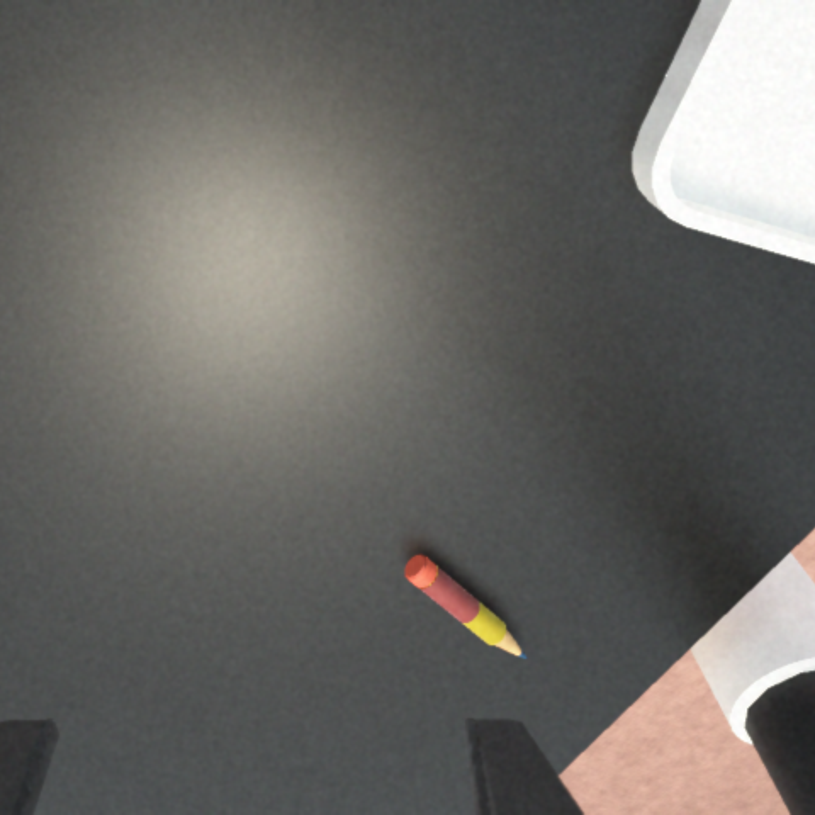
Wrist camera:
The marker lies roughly 28.9 centimeters from the fingertips.
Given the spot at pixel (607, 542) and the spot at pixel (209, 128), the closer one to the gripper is the spot at pixel (209, 128).
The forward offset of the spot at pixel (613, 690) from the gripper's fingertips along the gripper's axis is 20.7 centimeters.
